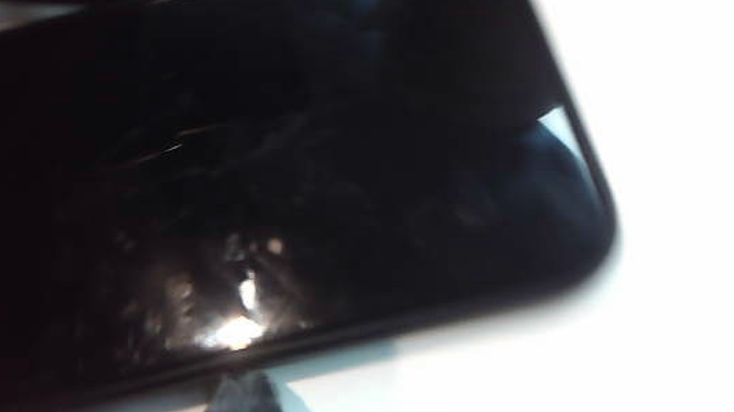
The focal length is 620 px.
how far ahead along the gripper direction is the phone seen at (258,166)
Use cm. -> 3
